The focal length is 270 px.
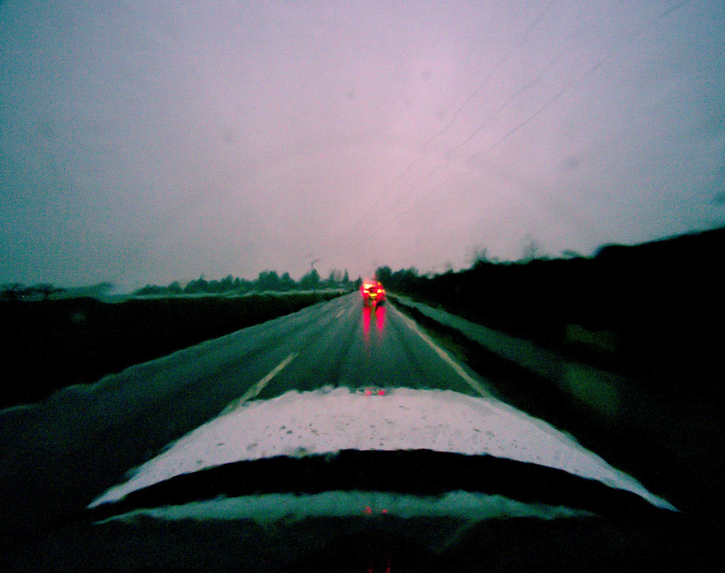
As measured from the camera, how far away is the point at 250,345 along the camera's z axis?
766cm

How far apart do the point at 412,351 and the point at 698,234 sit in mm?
17134

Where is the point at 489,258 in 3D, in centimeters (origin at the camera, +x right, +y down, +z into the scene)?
(1870, -390, 4146)

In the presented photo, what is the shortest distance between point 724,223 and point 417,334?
71.0 feet

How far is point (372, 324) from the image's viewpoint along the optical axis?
22.2m

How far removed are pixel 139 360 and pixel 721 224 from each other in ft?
84.3

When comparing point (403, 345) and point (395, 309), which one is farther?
point (395, 309)

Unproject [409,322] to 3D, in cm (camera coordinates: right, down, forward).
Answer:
(175, 155, 1125)

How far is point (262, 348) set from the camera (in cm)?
725

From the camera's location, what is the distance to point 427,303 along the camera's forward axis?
25.9 m

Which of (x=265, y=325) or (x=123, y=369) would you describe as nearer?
(x=123, y=369)

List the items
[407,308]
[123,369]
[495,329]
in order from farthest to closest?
[407,308]
[495,329]
[123,369]

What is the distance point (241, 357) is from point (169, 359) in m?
2.14

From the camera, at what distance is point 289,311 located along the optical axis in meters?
20.3

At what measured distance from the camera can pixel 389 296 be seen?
22374 millimetres

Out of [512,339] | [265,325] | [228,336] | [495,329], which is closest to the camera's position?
[512,339]

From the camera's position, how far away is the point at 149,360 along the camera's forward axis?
6911mm

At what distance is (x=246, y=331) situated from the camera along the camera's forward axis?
36.3ft

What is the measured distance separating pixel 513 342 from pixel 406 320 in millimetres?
4863

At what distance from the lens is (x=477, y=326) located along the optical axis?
450 inches

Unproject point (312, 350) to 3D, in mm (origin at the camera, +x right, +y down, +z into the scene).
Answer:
(-1364, 1600, 6742)

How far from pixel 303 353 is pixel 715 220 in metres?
22.0

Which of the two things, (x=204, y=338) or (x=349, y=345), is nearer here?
(x=349, y=345)
